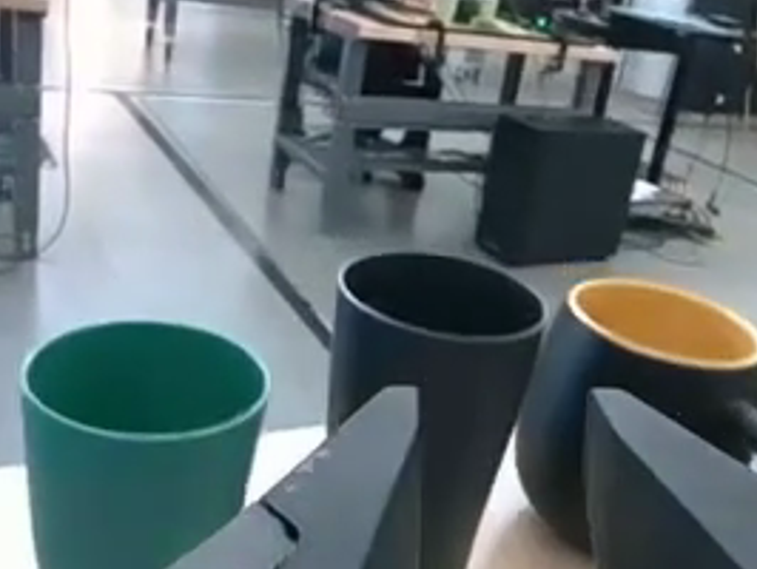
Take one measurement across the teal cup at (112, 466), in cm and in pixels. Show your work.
Real size ≈ 6.8 cm
Edge pixels: (26, 472), (251, 458)
Size in pixels = √((251 − 26)² + (472 − 458)²) = 225 px
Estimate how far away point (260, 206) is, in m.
3.99
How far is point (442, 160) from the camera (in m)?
4.18
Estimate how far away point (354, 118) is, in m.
3.71
